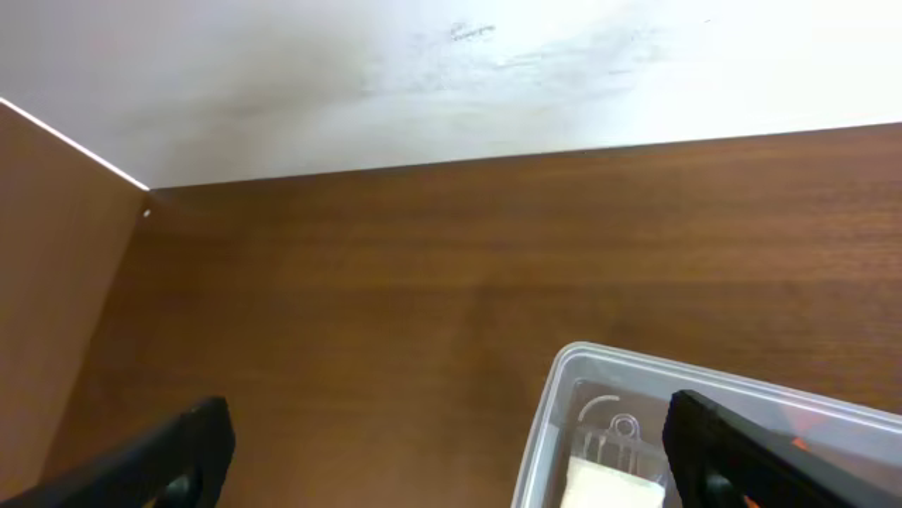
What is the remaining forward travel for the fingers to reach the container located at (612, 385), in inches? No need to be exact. I'd say 9 in.
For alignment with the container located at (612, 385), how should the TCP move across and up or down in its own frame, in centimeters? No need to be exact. Move 14 cm right and 20 cm down.
